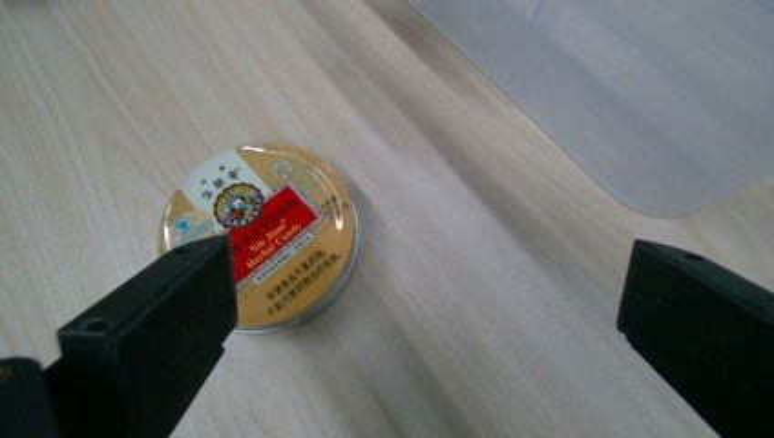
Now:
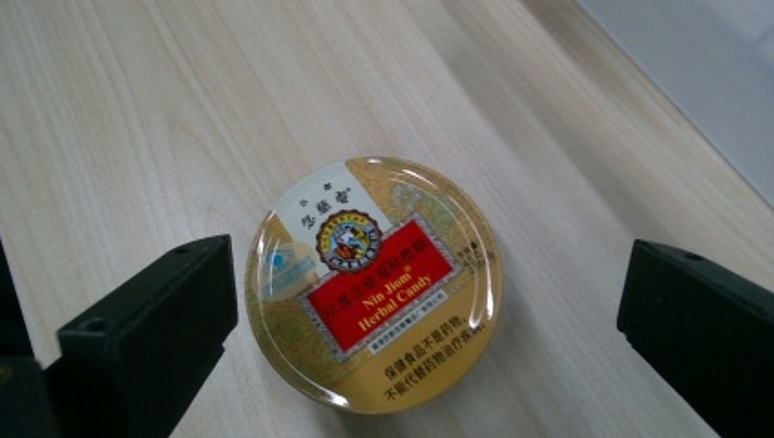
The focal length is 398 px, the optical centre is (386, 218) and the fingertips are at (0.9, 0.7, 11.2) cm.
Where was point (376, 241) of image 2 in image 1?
[259, 204]
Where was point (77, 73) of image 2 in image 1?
[18, 105]
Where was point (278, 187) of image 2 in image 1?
[187, 174]
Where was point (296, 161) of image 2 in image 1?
[205, 156]
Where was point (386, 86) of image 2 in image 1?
[278, 95]
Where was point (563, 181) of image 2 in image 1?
[419, 154]
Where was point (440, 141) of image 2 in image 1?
[322, 131]
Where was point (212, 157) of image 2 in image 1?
[138, 162]
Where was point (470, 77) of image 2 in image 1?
[345, 83]
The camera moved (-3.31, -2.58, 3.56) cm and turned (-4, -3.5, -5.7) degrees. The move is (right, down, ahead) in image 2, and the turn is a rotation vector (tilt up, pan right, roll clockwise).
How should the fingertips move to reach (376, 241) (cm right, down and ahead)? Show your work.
Match in image 1: (259, 204)
Lens distortion: small
With the camera's turn undone = (259, 204) rotated by (4, 3.5, 5.7) degrees = (288, 165)
Parallax in x = 288 - 376 = -88 px
Pixels from centre = 288 - 386 = -98 px
Depth = (focal length * move right - pixels from centre * move ahead) / parallax = (398 * (-3.31) - (-98) * 3.56) / (-88) = (-1317.38 - (-348.88)) / (-88) = -968.5 / (-88) = 11.0 cm
Right of the camera = (x - centre x) * depth / focal length = (376 - 386) * 11.0 / 398 = -0.3 cm
Down from the camera = (y - centre y) * depth / focal length = (241 - 218) * 11.0 / 398 = 0.6 cm
From the fingertips = (right, down, depth) - fingertips = (-0.3, 0.6, 11.0) - (0.9, 0.7, 11.2) = (-1.2, -0.1, -0.2) cm
Between the fingers? yes
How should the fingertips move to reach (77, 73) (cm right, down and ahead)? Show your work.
Match in image 1: (18, 105)
Lens distortion: small
With the camera's turn undone = (18, 105) rotated by (4, 3.5, 5.7) degrees = (66, 47)
Parallax in y = 47 - 73 = -26 px
Pixels from centre = 47 - 218 = -171 px
Depth = (focal length * move down - pixels from centre * move ahead) / parallax = (398 * (-2.58) - (-171) * 3.56) / (-26) = (-1026.84 - (-608.76)) / (-26) = -418.08 / (-26) = 16.1 cm
Right of the camera ≈ -12.6 cm
Down from the camera ≈ -6.0 cm
From the fingertips = (right, down, depth) - fingertips = (-12.6, -6.0, 16.1) - (0.9, 0.7, 11.2) = (-13.5, -6.7, 4.9) cm
Between the fingers? no
